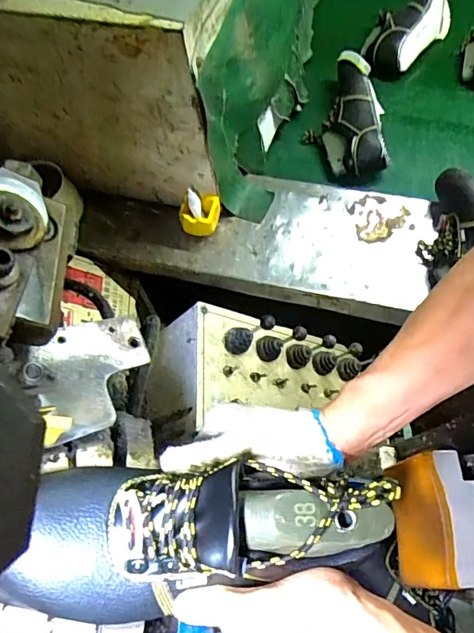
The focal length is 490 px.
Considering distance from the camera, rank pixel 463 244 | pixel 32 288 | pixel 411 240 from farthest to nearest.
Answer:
1. pixel 411 240
2. pixel 463 244
3. pixel 32 288

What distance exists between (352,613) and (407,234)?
0.697 meters

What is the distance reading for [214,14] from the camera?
71.1 centimetres

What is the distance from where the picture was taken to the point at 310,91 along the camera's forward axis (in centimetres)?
108.3

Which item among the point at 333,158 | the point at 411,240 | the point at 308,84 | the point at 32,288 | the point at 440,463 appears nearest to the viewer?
the point at 32,288

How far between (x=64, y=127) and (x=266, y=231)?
36.9 centimetres

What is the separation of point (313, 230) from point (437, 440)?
482mm

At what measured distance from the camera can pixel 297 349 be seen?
2.558 ft

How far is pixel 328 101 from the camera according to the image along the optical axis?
1105 mm

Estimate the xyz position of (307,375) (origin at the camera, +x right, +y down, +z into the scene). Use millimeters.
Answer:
(118, 98, 797)

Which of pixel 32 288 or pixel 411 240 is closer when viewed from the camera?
pixel 32 288

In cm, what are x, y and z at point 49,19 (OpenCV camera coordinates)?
(-23.4, -37.3, 66.5)

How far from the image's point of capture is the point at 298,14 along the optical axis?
1.066 meters

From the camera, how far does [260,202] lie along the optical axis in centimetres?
93.4

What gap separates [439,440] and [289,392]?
0.279m

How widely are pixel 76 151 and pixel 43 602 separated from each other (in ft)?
2.486

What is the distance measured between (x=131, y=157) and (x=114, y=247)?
16.7 cm

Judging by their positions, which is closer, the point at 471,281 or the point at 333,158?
the point at 471,281

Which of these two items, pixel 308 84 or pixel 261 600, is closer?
pixel 261 600

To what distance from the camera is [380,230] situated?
87.7 cm

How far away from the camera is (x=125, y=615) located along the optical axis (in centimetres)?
30.8

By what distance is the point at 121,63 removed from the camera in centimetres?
69.4

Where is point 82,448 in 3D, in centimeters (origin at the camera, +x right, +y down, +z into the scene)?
(-11.7, 10.1, 37.2)
